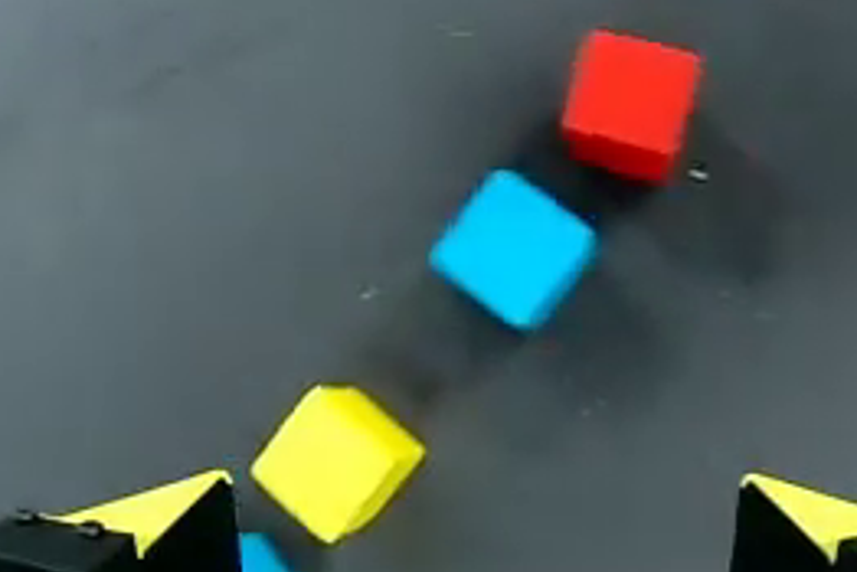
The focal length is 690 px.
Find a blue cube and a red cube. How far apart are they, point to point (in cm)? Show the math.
Blue cube: at (511, 250), depth ≈ 17.0 cm
Red cube: at (629, 86), depth ≈ 17.4 cm
Gap in the image plane ≈ 5.3 cm
Depth gap = 17.4 - 17.0 = 0.4 cm
Total distance = √(gap in the image plane² + depth gap²) = √(5.3² + 0.4²) = 5.3 cm
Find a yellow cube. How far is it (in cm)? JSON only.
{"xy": [338, 455], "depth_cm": 16.8}
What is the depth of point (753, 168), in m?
0.19
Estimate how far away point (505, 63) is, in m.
0.21
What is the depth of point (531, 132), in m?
0.21
